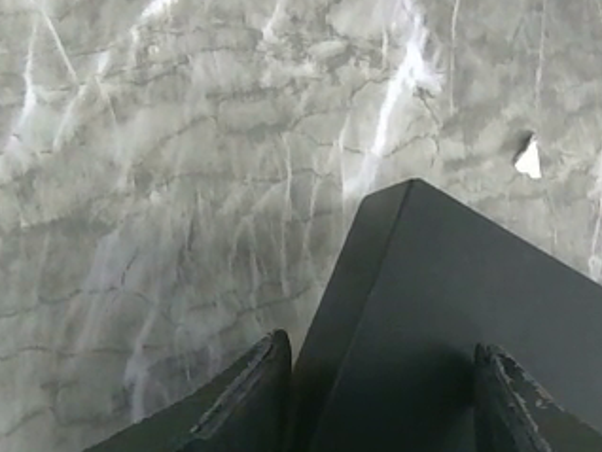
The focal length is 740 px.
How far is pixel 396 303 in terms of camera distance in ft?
0.471

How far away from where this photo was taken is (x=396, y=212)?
0.488ft

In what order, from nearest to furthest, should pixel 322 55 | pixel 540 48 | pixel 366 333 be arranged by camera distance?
pixel 366 333 → pixel 322 55 → pixel 540 48

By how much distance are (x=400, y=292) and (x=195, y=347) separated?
4.3cm

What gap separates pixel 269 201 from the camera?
16.2 centimetres

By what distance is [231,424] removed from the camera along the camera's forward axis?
10.2cm

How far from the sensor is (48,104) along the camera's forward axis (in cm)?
14.8

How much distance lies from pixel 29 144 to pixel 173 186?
27 millimetres

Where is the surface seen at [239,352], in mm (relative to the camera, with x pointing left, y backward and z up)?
(12, -156, -26)

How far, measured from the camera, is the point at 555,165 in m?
0.195

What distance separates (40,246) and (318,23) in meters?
0.077

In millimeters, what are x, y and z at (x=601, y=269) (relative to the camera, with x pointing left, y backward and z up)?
(-84, -198, -12)

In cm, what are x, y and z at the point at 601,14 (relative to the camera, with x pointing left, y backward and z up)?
(-8.7, -20.7, 6.2)

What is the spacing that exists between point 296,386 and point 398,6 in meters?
0.094

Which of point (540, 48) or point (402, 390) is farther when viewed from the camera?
point (540, 48)

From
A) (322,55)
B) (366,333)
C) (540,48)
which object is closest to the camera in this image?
(366,333)

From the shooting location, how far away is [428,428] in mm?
142

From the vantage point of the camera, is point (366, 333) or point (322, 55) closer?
point (366, 333)

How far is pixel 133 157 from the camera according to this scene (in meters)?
0.152

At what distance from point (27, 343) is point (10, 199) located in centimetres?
2.6

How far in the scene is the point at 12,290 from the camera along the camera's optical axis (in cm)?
14.2

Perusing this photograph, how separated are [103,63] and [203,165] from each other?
0.027 m
